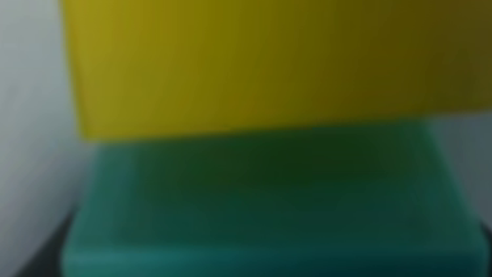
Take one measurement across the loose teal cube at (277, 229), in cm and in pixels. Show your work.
True size: about 4.4 cm
Opposite edges: (70, 229), (480, 229)
Apparent size = 480 - 70 = 410 px
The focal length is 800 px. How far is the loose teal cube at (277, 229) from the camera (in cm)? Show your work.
Distance from the camera = focal length * true size / apparent size = 800 * 4.4 / 410 = 8.6 cm
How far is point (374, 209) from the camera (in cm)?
8.9
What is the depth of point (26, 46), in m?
0.112
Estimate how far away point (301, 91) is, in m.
0.085
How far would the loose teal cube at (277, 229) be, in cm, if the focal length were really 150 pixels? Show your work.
Distance from the camera = focal length * true size / apparent size = 150 * 4.4 / 410 = 1.6 cm
